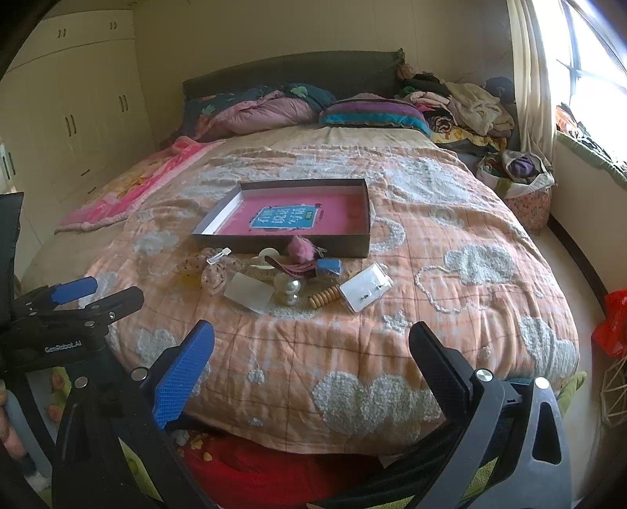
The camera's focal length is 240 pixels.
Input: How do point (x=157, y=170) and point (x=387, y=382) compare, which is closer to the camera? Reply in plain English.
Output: Point (x=387, y=382) sits closer.
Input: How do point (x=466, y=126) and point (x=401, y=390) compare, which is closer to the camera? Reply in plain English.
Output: Point (x=401, y=390) sits closer.
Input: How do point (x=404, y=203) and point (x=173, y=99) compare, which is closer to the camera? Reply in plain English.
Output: Point (x=404, y=203) sits closer.
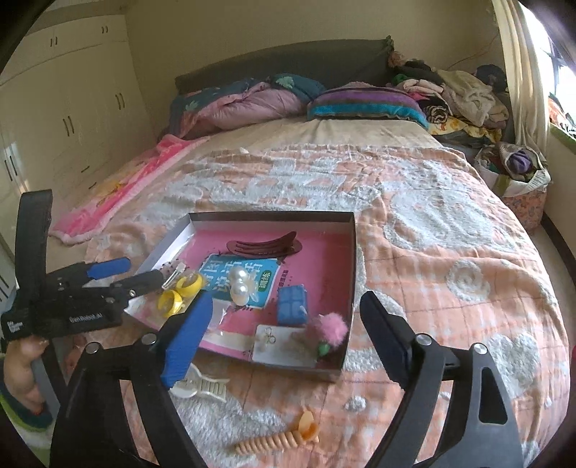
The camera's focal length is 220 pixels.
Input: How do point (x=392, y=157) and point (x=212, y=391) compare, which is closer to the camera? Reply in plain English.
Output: Point (x=212, y=391) sits closer.
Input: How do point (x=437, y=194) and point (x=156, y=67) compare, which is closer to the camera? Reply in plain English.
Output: Point (x=437, y=194) sits closer.
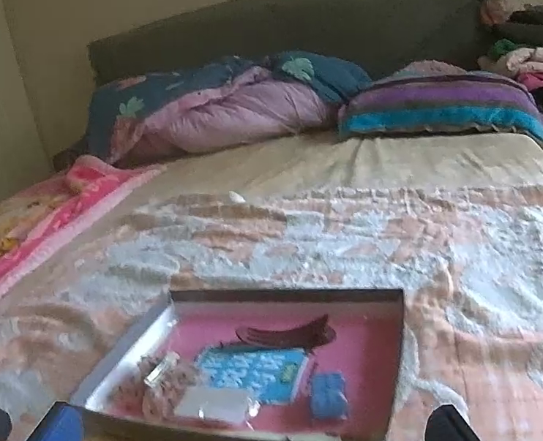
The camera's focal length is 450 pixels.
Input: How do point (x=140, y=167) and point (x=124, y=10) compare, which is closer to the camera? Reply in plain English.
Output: Point (x=140, y=167) sits closer.
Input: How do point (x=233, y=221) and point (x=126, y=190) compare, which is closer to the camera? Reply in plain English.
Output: Point (x=233, y=221) sits closer.
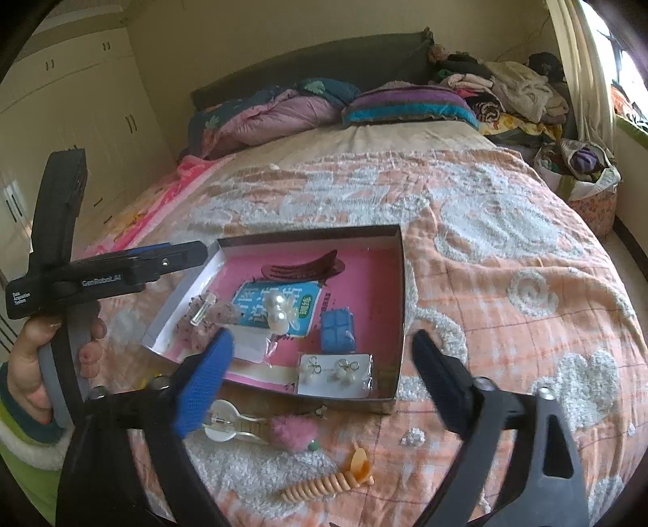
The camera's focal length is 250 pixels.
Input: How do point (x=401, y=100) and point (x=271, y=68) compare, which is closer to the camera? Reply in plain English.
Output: Point (x=401, y=100) sits closer.
